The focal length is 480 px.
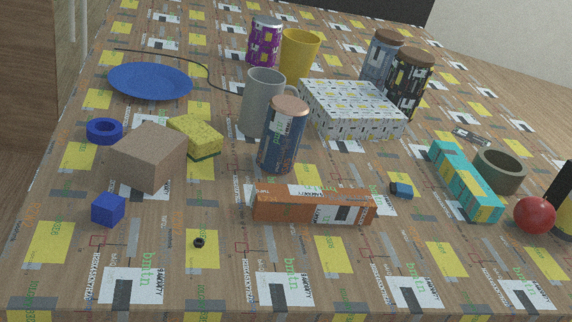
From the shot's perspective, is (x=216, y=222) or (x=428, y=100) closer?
(x=216, y=222)

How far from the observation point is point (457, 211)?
0.83m

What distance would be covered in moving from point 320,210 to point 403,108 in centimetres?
43.8

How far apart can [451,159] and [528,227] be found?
0.592 feet

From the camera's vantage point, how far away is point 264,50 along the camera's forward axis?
3.663 ft

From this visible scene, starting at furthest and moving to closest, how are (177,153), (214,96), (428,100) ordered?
(428,100)
(214,96)
(177,153)

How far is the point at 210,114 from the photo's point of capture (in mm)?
917

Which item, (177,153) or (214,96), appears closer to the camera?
(177,153)

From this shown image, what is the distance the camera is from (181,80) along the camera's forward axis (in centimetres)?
98.3

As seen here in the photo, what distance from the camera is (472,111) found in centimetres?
122.8

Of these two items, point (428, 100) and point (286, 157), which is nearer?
point (286, 157)

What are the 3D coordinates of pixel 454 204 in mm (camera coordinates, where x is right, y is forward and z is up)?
(301, 851, -77)

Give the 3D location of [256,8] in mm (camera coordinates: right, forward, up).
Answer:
(-93, 1536, 489)

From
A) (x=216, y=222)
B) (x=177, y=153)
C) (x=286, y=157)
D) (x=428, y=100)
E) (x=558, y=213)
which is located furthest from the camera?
(x=428, y=100)

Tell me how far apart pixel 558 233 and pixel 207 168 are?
2.021 ft

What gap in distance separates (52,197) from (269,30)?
63.0cm

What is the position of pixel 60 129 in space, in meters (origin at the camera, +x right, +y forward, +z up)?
(-0.364, 0.771, 0.051)

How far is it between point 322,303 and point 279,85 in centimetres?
39.3

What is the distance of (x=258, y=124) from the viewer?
86.6cm

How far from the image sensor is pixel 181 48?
1145mm

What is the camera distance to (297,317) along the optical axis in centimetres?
58.3

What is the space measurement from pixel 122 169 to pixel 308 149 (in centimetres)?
34.8

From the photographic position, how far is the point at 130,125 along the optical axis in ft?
2.71
